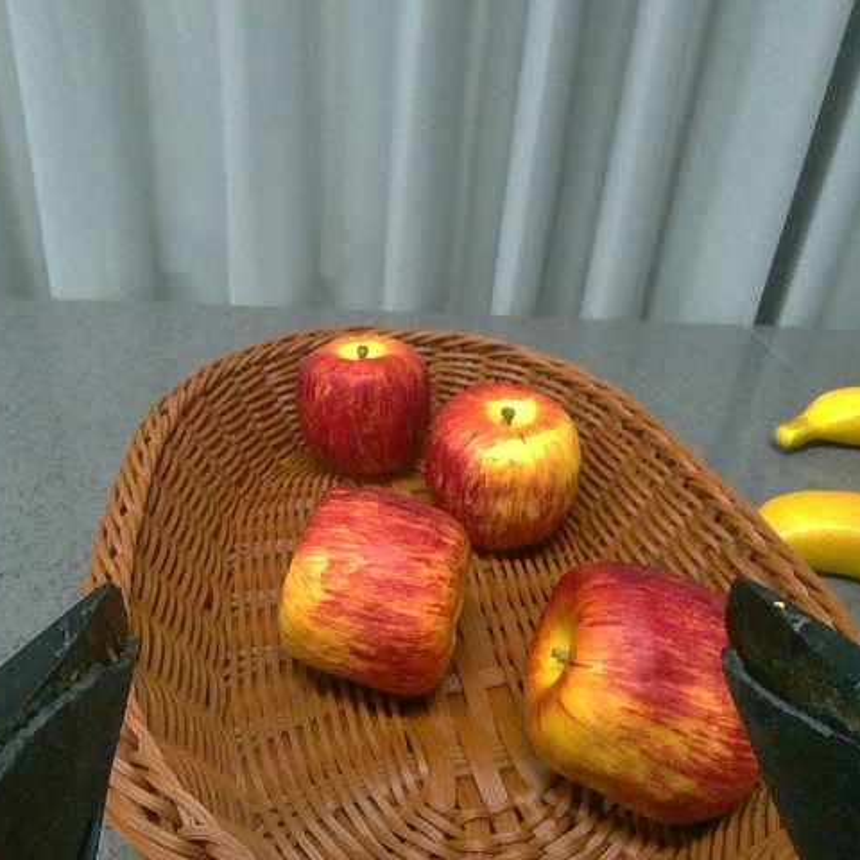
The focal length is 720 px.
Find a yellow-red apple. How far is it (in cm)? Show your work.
Pixel: (502, 452)
Opposite edges: (502, 384), (502, 549)
Span in the image = 549 - 384 = 165 px
True span ≈ 7.5 cm
Depth = focal length * true span / span in the image = 720 * 7.5 / 165 = 32.7 cm
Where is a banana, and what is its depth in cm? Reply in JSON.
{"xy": [853, 536], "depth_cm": 32.9}
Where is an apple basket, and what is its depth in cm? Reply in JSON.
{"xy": [255, 753], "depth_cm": 23.7}
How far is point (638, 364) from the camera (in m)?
0.566
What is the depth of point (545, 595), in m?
0.311
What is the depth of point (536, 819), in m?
0.219
